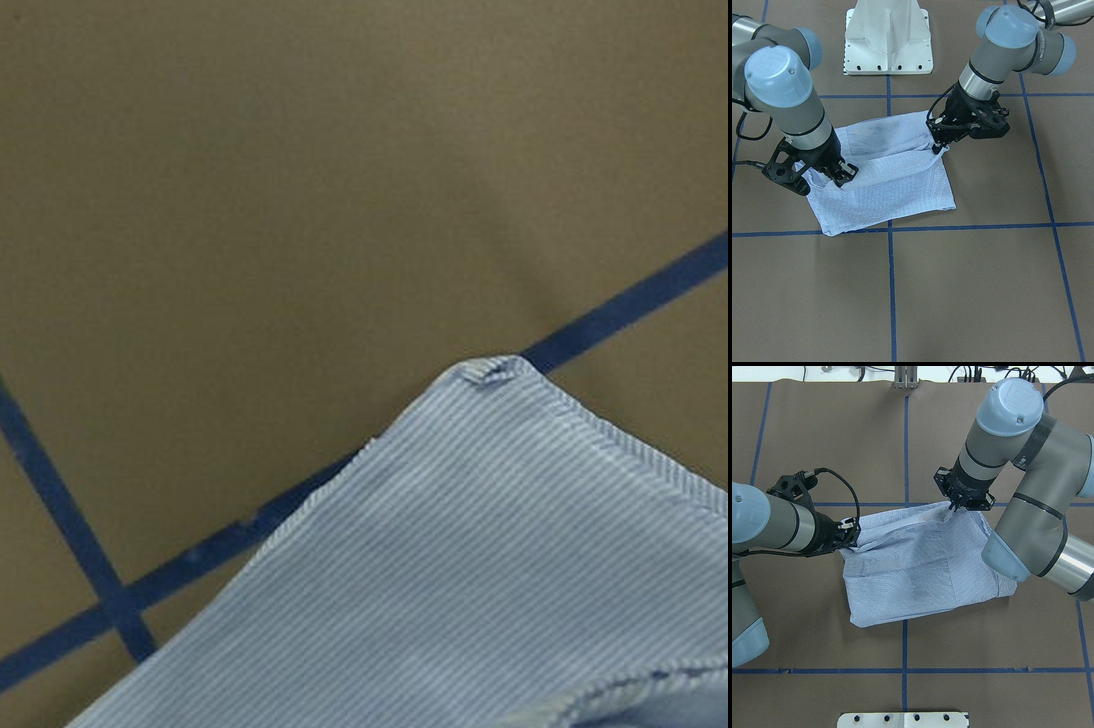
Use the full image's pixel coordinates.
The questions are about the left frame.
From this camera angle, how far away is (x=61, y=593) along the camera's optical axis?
0.282m

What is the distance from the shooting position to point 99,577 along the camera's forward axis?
11.01 inches

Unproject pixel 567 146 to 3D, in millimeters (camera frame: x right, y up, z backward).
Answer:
(62, 66, -255)

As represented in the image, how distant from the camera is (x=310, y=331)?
26.8cm

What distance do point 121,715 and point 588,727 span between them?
0.150 meters

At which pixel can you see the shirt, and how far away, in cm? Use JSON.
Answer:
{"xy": [537, 612], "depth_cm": 24.4}

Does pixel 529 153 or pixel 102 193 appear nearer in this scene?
pixel 529 153

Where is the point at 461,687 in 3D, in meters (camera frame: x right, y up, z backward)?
(0.029, -0.097, -0.249)

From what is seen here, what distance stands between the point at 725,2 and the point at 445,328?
0.414 ft

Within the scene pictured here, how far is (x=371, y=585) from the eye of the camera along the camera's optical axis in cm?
25.8

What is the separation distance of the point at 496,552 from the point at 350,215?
0.370 ft

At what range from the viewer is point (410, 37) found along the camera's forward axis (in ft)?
0.866

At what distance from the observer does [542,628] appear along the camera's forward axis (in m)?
0.243

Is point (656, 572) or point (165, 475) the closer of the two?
point (656, 572)

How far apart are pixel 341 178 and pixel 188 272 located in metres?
0.058

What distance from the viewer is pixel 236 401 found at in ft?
0.892

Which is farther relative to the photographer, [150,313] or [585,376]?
[150,313]

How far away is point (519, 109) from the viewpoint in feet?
0.845
